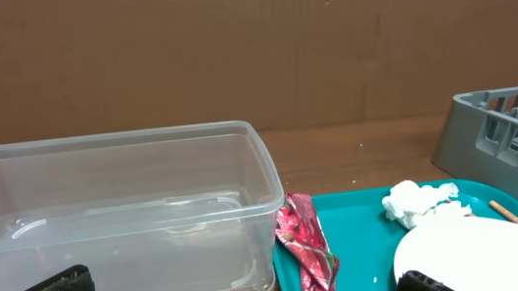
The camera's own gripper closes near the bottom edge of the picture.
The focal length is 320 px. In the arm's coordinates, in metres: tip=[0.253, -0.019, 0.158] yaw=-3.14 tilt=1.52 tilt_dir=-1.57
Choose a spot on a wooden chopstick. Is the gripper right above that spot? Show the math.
Wooden chopstick: pixel (494, 205)
Spot straight below the gripper: below the image
Gap right in the image: about 0.294 m
Gap up in the image: about 0.246 m
Image right, in the arm's axes = (cos(yaw), sin(yaw)) = (cos(-3.14), sin(-3.14)) = (-1.000, -0.002)
Image up, in the arm's axes = (-sin(yaw), cos(yaw)) = (0.002, -1.000)
Move = gap right * image right + gap up * image up = 0.294 * (-1.000, -0.002) + 0.246 * (0.002, -1.000) = (-0.294, -0.247) m
Goal = tip + move = (0.253, -0.019) + (-0.294, -0.247) = (-0.041, -0.266) m
Distance to move = sqrt((-0.294)^2 + (-0.247)^2) = 0.384 m
Lined up (within 0.02 m)? 0.384 >= 0.02, so no
